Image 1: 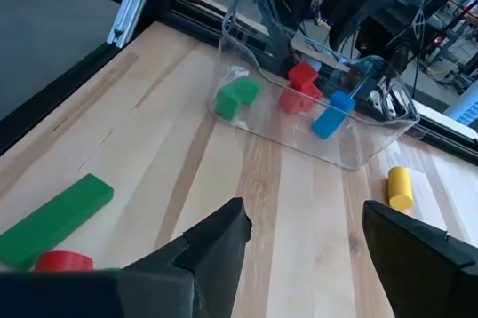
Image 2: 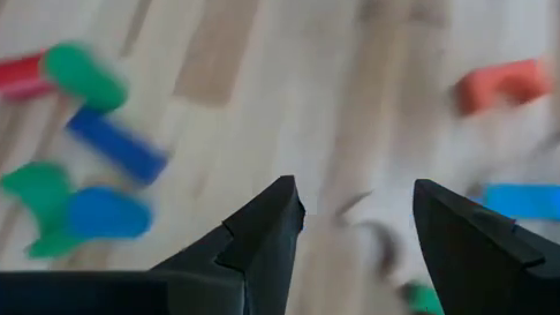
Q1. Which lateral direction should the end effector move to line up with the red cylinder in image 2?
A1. left

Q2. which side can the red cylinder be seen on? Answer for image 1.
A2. left

